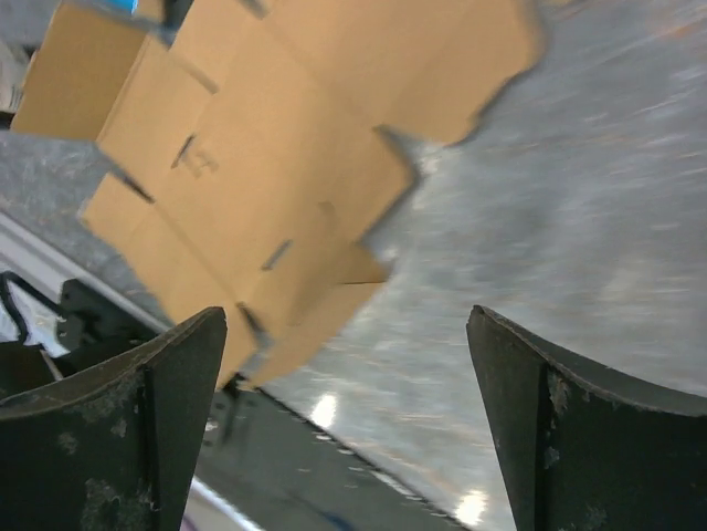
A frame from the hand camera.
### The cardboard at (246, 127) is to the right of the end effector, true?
No

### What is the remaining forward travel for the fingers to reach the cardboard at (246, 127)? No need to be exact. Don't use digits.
Seventeen centimetres

